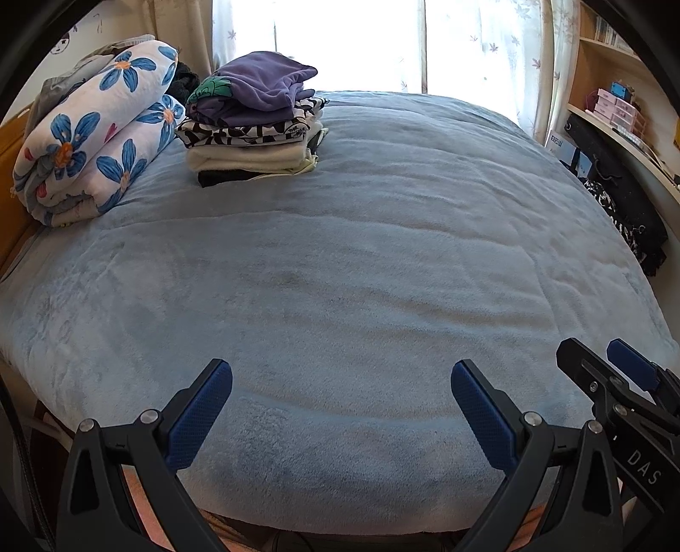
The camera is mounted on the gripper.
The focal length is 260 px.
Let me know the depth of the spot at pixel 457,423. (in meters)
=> Estimated at 0.175 m.
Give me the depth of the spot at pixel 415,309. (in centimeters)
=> Roughly 26.0 cm.
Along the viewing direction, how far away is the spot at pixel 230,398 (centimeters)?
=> It's about 19.7 cm away.
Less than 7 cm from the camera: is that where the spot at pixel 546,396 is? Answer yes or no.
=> no
